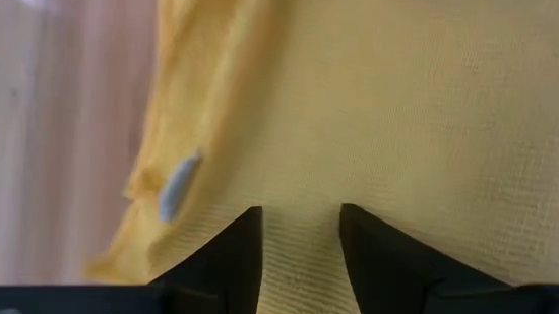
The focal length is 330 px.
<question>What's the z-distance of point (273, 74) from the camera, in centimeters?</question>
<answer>Point (273, 74) sits about 12.9 cm away.</answer>
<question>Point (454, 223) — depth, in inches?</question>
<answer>It's roughly 4.0 in from the lens.</answer>
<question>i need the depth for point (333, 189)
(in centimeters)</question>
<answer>Depth: 11.4 cm.</answer>
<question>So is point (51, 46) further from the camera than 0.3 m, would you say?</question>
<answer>no</answer>
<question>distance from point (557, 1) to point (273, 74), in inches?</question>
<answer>~3.6 in</answer>
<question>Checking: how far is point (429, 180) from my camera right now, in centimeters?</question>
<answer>Around 10.6 cm.</answer>
